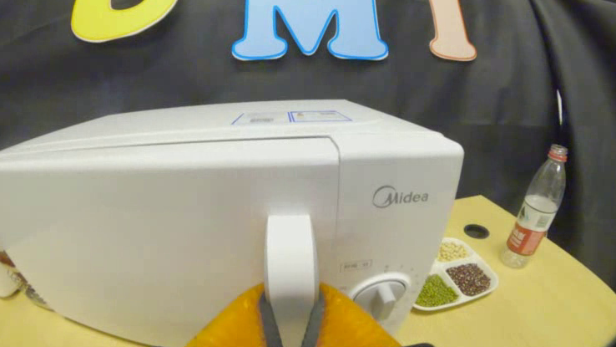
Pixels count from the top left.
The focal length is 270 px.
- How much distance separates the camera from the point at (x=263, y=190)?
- 5.4 inches
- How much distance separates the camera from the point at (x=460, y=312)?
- 11.1 inches
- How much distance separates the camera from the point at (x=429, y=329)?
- 10.5 inches
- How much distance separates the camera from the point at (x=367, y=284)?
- 6.6 inches
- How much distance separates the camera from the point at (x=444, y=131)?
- 23.8 inches
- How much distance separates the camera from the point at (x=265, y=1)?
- 18.6 inches
